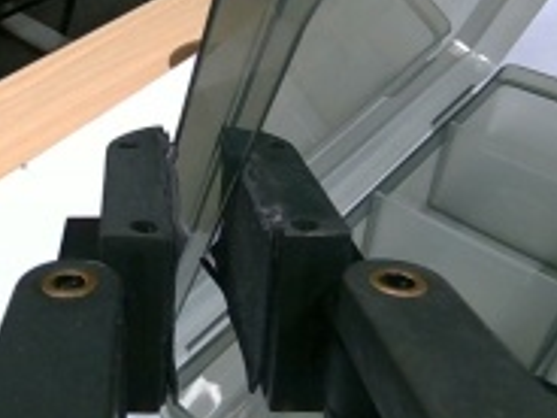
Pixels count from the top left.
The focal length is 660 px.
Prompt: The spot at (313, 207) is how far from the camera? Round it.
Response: about 9 cm

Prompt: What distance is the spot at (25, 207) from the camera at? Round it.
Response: about 27 cm

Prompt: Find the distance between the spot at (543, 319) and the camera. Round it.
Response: about 21 cm

